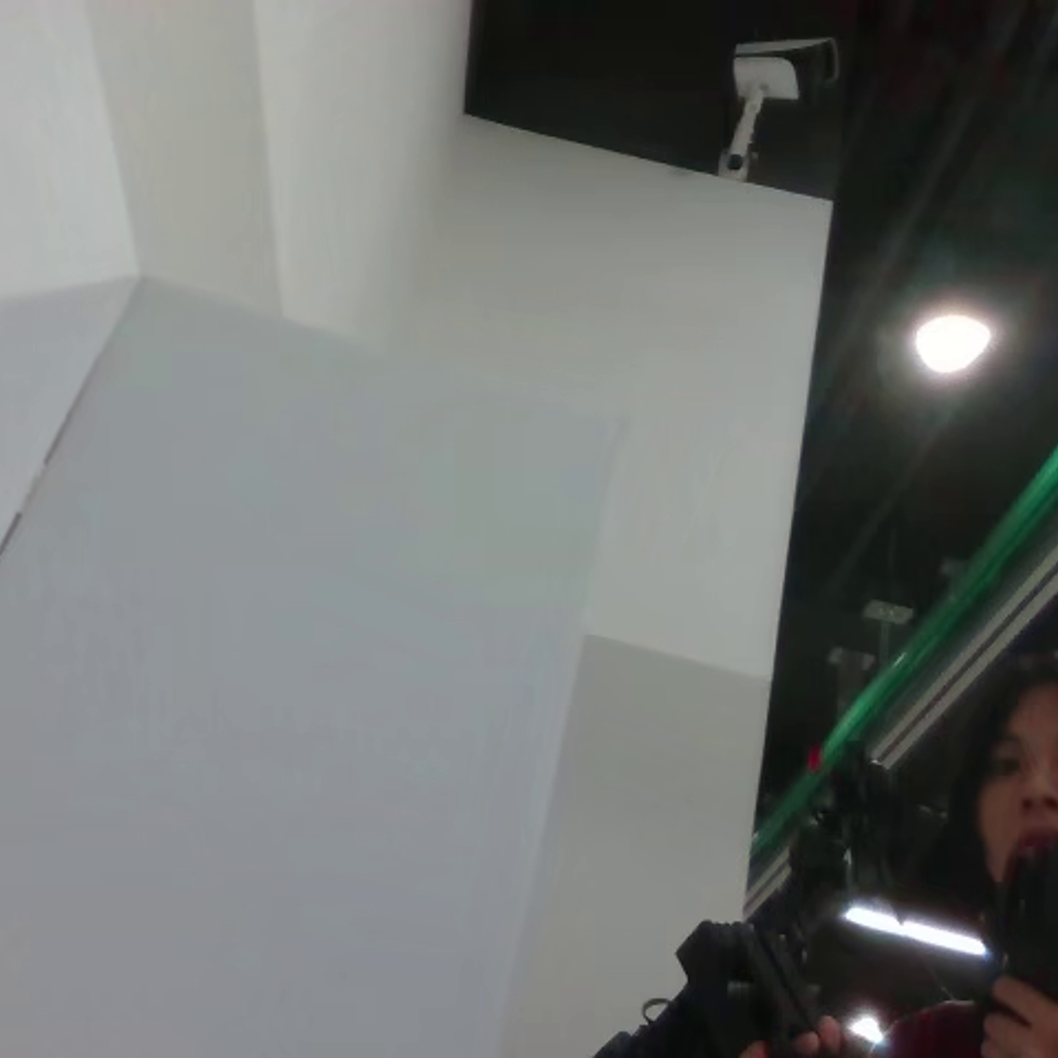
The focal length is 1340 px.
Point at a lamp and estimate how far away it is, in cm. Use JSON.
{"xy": [948, 342], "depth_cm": 377.6}
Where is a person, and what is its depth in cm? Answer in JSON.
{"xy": [1050, 774], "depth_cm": 109.3}
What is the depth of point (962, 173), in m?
3.580
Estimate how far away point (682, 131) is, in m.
2.769
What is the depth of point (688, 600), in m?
2.225
